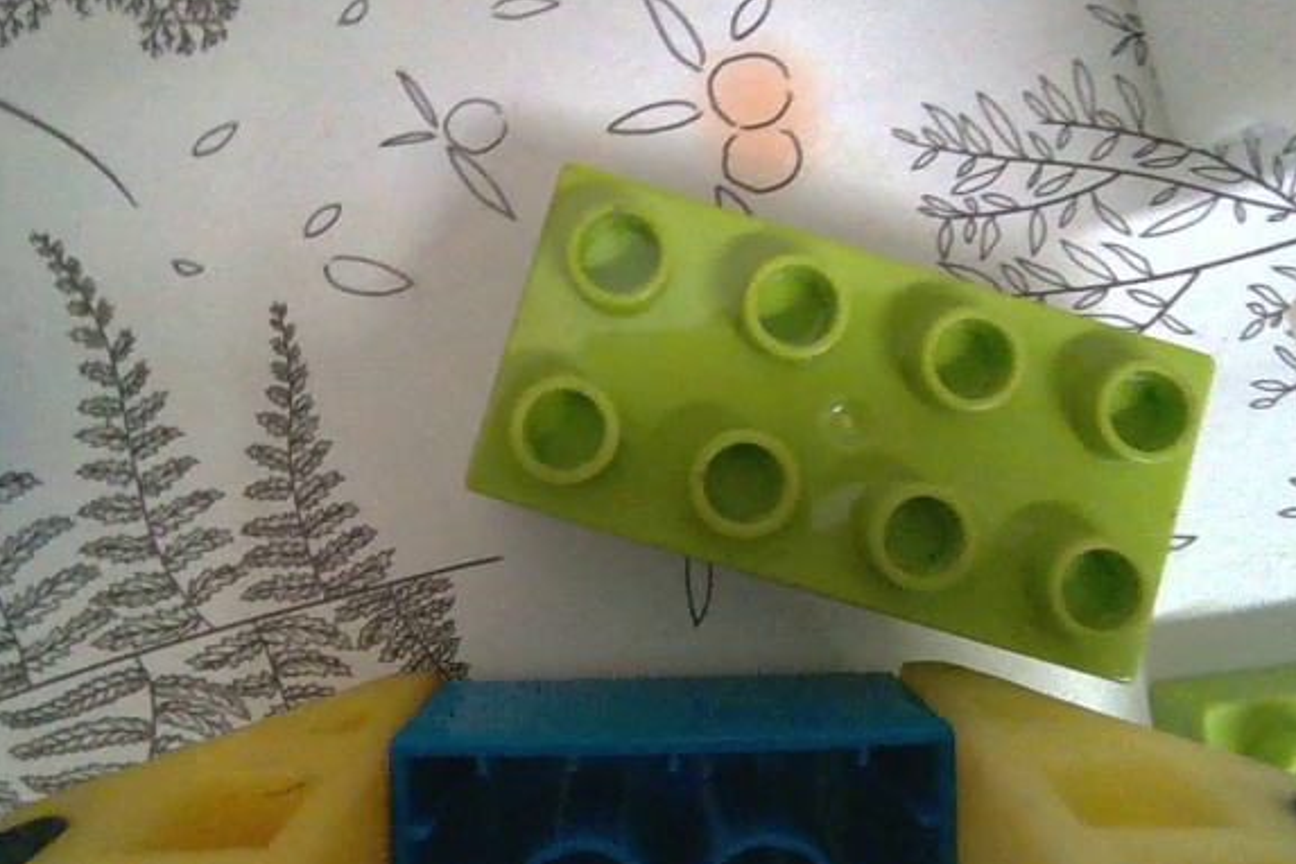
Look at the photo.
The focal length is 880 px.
<question>What's the end-to-end length of the lime green eight-stud lego seen at [842, 446]?
A) 9.7 centimetres
B) 6.3 centimetres
C) 4.0 centimetres</question>
<answer>B) 6.3 centimetres</answer>
<question>Width of the lime green eight-stud lego seen at [842, 446] please.
A) 1.6 centimetres
B) 0.8 centimetres
C) 3.1 centimetres
D) 6.0 centimetres</question>
<answer>C) 3.1 centimetres</answer>
<question>Tell me how far into the scene the blue lego seen at [672, 810] sits, measured from the camera.
A) 2.2 centimetres
B) 7.7 centimetres
C) 4.1 centimetres
D) 1.2 centimetres</question>
<answer>B) 7.7 centimetres</answer>
<question>Where along the depth axis is the lime green eight-stud lego seen at [842, 446], counting from the camera?
A) 13.1 centimetres
B) 7.8 centimetres</question>
<answer>B) 7.8 centimetres</answer>
